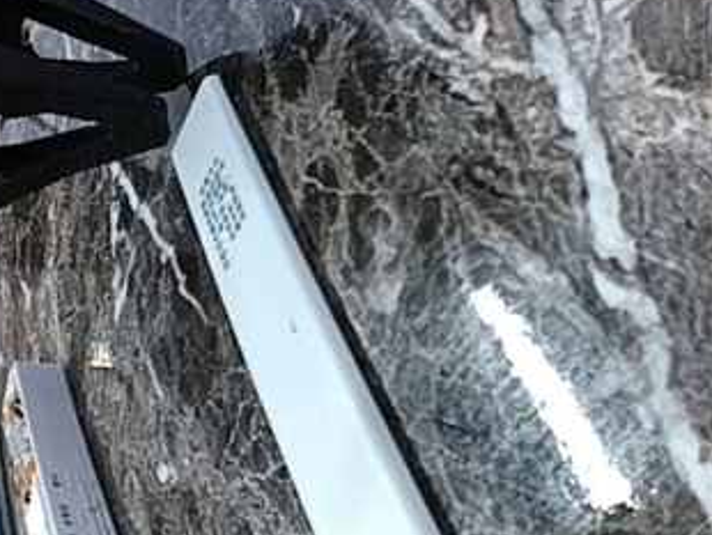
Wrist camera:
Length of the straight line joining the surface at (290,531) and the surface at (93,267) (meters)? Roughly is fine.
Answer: 0.16m
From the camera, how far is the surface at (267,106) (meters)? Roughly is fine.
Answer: 0.18m
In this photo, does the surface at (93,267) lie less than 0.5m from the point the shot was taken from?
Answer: yes
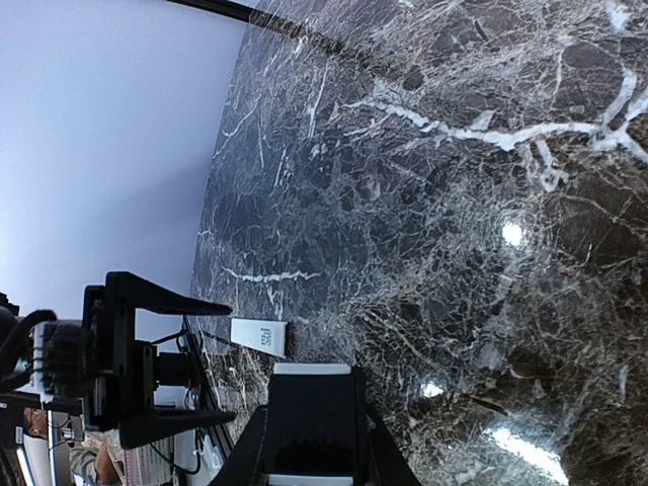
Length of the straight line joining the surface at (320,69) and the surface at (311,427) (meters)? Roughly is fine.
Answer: 0.29m
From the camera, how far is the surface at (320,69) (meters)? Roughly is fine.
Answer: 0.28m
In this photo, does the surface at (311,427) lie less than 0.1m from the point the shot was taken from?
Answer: yes
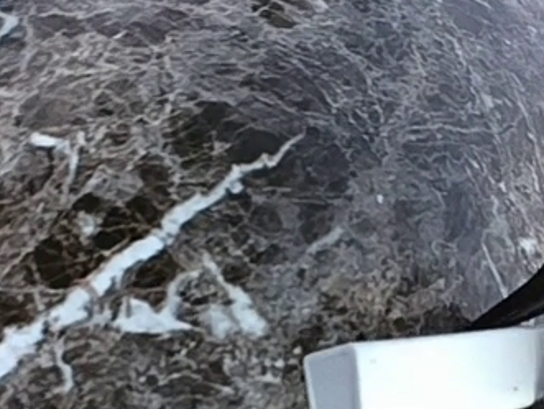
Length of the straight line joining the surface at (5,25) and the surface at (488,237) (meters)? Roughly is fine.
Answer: 0.21m
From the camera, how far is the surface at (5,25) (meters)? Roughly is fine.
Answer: 0.15m
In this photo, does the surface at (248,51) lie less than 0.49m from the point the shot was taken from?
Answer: yes
